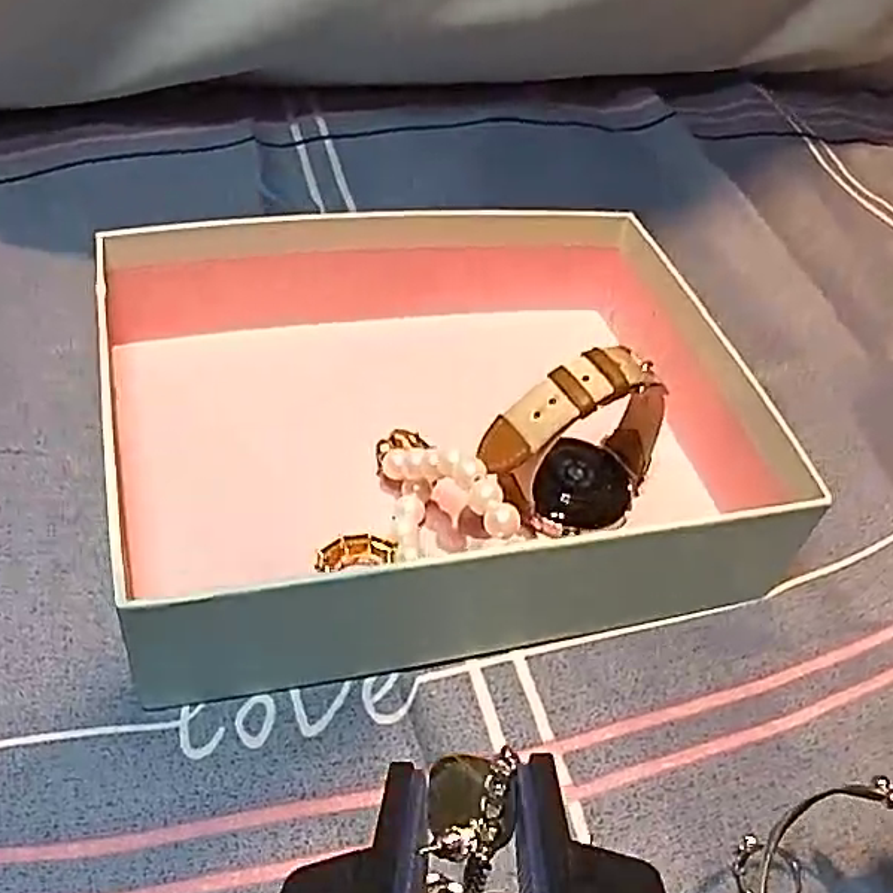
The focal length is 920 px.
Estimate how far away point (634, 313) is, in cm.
35.0
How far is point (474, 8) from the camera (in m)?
0.351
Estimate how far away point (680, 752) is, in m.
0.251
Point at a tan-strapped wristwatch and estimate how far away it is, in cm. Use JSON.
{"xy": [570, 485], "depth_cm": 29.7}
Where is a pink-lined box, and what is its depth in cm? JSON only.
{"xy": [264, 351], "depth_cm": 32.3}
